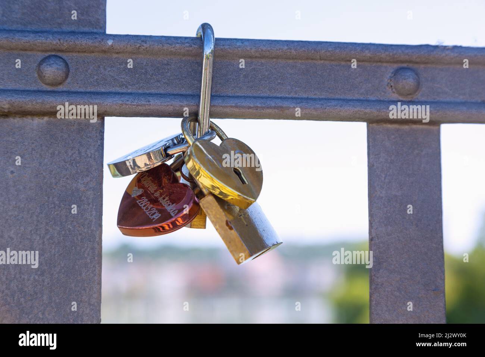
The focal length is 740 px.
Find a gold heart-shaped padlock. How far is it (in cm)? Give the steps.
Location: (224, 167)
Endpoints: (181, 125), (257, 196)
Apparent size = sqrt((257 - 181)^2 + (196 - 125)^2) = 104 px
Actual size ≈ 6.5 cm
Distance from the camera = focal length * actual size / apparent size = 740 * 6.5 / 104 = 46.2 cm
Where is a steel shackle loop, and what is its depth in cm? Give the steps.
Location: (206, 77)
Endpoints: (202, 135), (207, 23)
Apparent size = sqrt((207 - 202)^2 + (135 - 23)^2) = 112 px
Actual size ≈ 7.2 cm
Distance from the camera = focal length * actual size / apparent size = 740 * 7.2 / 112 = 47.6 cm
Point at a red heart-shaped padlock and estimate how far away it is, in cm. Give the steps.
Location: (156, 203)
Endpoints: (118, 219), (191, 190)
Apparent size = sqrt((191 - 118)^2 + (219 - 190)^2) = 79 px
Actual size ≈ 5.1 cm
Distance from the camera = focal length * actual size / apparent size = 740 * 5.1 / 79 = 47.8 cm
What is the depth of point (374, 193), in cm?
49.9
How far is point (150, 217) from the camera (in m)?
0.474
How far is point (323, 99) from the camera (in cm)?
49.7
